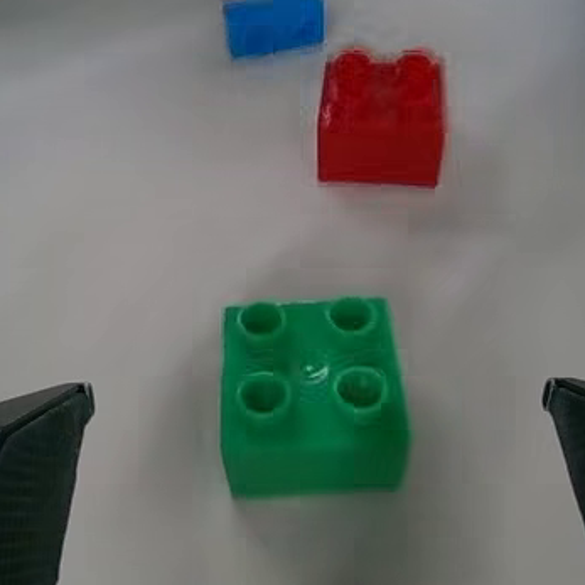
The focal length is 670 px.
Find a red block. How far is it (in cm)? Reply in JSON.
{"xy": [385, 105], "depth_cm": 16.9}
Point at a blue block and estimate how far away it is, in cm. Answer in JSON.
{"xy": [263, 24], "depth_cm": 20.8}
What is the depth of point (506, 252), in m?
0.162
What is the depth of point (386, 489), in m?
0.126
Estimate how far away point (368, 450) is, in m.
0.114
